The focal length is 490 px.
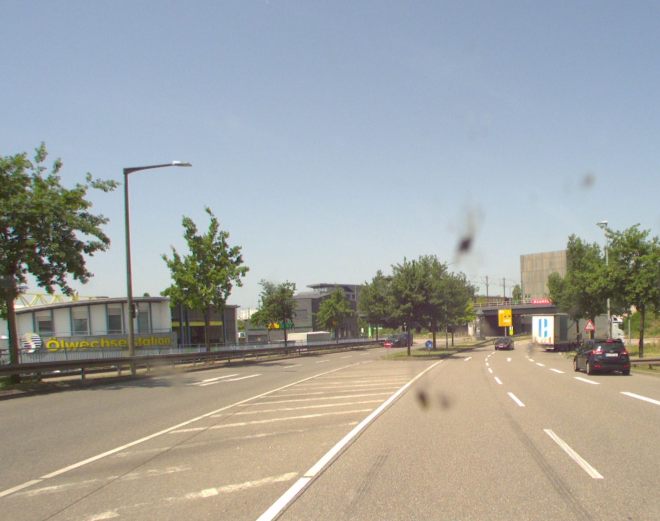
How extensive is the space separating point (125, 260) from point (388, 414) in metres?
15.9

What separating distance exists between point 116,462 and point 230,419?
3189 millimetres

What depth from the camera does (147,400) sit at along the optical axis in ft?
45.1

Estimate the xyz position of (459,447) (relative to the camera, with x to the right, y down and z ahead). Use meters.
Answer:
(1.81, 2.58, 6.34)

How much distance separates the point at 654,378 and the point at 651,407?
910 centimetres

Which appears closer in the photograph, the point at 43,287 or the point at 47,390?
the point at 47,390

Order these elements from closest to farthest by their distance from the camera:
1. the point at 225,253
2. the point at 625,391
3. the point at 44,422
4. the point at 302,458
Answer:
1. the point at 302,458
2. the point at 44,422
3. the point at 625,391
4. the point at 225,253

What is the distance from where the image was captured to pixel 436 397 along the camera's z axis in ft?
40.5

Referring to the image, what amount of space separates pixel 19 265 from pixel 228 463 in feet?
46.2

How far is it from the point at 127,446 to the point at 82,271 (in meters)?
12.4

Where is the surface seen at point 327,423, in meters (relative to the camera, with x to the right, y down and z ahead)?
(-0.01, 2.96, 8.79)

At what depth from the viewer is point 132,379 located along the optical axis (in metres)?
20.2

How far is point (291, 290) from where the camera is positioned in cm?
4024

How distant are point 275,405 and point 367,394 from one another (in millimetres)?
2890

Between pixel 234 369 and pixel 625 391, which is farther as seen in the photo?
pixel 234 369

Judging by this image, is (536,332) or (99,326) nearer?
(99,326)

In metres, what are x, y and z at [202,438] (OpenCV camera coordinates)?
(-1.97, 2.85, 8.07)

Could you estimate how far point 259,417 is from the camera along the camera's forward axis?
9930 millimetres

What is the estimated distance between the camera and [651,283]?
20.4 m

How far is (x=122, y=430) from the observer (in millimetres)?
9143

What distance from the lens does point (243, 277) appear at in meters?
28.6

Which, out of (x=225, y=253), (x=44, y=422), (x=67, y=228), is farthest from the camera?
(x=225, y=253)

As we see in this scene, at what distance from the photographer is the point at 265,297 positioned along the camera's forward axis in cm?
4133
